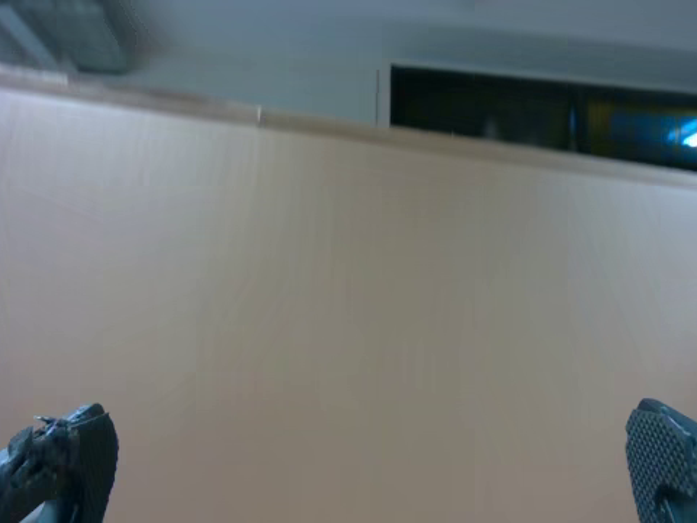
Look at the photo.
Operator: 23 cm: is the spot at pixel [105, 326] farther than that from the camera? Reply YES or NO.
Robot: YES
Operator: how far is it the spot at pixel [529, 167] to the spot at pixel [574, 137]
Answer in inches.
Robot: Straight line: 29.5 in.
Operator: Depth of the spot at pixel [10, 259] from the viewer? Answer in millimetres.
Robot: It's about 525 mm away.
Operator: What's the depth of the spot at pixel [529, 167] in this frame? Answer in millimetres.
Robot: 632 mm from the camera.
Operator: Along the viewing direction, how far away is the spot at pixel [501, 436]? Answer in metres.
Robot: Approximately 0.577 m.
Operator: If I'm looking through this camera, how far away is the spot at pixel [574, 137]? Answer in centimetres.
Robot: Approximately 124.7 cm.
